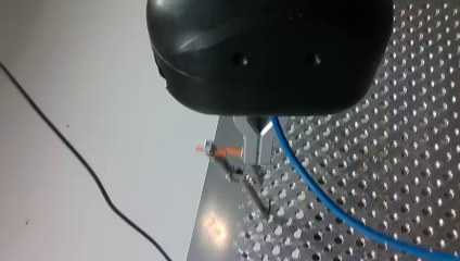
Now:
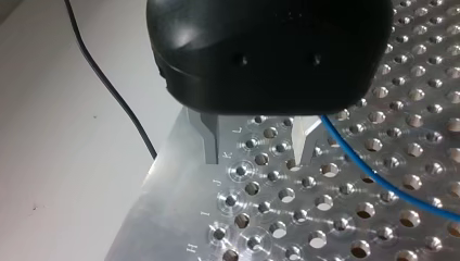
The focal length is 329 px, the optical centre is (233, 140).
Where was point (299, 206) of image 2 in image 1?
out of view
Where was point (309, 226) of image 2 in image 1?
out of view
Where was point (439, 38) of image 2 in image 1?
[353, 192]
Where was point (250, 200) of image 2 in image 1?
out of view
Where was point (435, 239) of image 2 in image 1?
out of view
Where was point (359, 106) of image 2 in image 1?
[306, 246]
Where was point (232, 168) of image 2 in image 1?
out of view
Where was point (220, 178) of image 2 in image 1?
out of view
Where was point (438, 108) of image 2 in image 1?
[351, 252]
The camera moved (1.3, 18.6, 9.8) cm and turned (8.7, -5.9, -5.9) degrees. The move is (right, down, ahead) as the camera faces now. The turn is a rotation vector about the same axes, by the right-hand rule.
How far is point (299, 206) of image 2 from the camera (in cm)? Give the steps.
In image 1: out of view, so can't triangulate
Depth by eye ≈ 17.8 cm
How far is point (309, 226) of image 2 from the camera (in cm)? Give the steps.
In image 1: out of view, so can't triangulate
Depth by eye ≈ 17.1 cm
